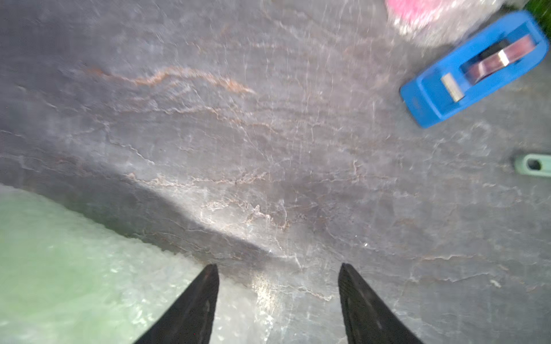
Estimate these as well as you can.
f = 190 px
The distance from the camera to the blue tape dispenser comes out to 0.18 m.
I need to move sideways to line up with the blue tape dispenser, and the move is 0.19 m right.
In the eye-in-hand camera, the up/down gap between the gripper's aim and the blue tape dispenser is 0.08 m up.
